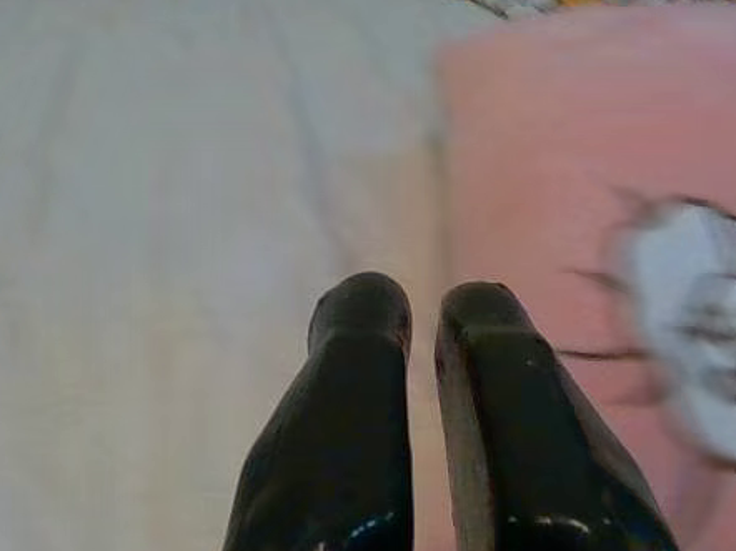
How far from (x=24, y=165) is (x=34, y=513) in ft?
0.987

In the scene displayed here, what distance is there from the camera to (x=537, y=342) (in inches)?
3.19

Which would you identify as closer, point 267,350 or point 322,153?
point 267,350

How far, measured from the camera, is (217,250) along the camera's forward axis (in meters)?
0.406

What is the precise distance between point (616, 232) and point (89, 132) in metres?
0.447

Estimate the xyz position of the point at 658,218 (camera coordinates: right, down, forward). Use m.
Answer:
(0.090, -0.017, 0.207)

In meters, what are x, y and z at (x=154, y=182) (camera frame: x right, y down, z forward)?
(-0.148, -0.064, 0.469)

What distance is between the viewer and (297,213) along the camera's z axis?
438mm

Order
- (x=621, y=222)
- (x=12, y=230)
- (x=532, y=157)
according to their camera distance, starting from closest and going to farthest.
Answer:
(x=621, y=222)
(x=532, y=157)
(x=12, y=230)

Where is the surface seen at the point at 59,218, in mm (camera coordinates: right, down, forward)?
(-198, -36, 433)

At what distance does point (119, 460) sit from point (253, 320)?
0.323ft

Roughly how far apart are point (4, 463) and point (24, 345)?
7.3 cm

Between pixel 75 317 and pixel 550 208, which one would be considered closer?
pixel 550 208

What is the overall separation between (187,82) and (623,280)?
0.503m

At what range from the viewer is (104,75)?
0.614 metres

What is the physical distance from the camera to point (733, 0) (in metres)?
0.773

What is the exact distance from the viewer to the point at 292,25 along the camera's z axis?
2.381 ft

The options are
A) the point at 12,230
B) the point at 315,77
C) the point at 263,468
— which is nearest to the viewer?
the point at 263,468

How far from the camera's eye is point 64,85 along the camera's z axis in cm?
59.7

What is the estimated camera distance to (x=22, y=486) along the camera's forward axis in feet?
0.920

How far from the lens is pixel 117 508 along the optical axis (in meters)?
0.274

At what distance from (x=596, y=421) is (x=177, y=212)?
0.400 meters

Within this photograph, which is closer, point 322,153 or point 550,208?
point 550,208
